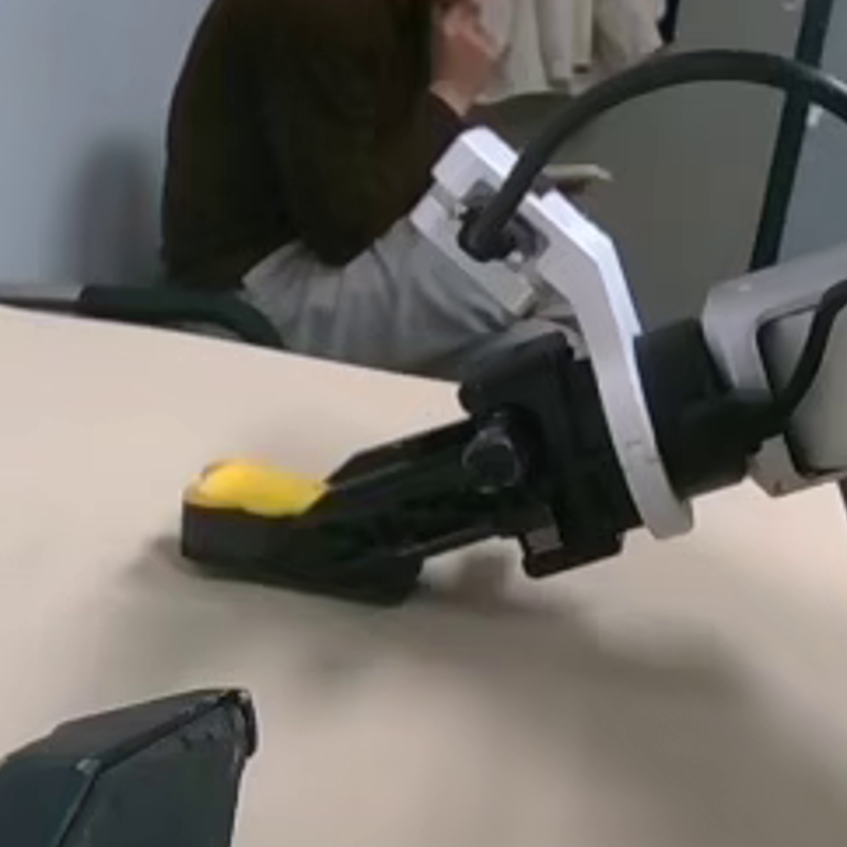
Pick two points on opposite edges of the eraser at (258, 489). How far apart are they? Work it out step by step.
True size ≈ 3.8 cm
Edges: (193, 480), (321, 499)
Size in pixels = √((321 - 193)² + (499 - 480)²) = 129 px
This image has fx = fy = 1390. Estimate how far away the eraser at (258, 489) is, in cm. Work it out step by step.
Distance = focal length · true size / size in pixels = 1390 · 3.8 / 129 = 40.9 cm
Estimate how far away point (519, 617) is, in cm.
42.1
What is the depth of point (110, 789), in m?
0.077
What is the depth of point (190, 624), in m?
0.389
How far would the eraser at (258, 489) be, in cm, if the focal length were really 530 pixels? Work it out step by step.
Distance = focal length · true size / size in pixels = 530 · 3.8 / 129 = 15.6 cm
